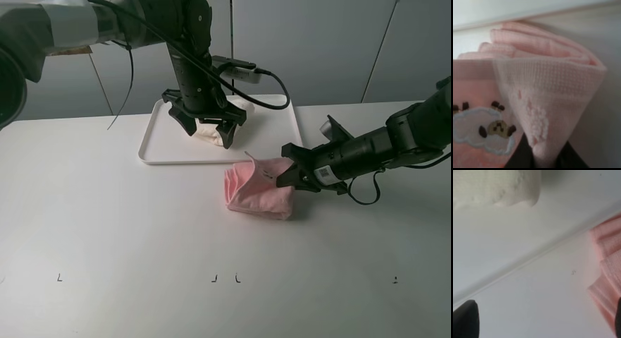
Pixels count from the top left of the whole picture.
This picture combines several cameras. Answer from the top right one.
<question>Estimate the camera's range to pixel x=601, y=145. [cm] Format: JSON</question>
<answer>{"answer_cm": 11.8}</answer>
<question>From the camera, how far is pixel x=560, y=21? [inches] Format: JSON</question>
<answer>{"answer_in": 5.2}</answer>
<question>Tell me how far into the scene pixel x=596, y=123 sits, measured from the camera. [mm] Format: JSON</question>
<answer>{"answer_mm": 120}</answer>
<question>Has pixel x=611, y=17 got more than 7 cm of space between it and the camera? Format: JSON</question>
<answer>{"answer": true}</answer>
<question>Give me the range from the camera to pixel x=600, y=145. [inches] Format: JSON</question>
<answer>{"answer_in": 4.7}</answer>
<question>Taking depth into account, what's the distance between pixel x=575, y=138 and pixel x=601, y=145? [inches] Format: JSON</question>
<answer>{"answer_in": 0.7}</answer>
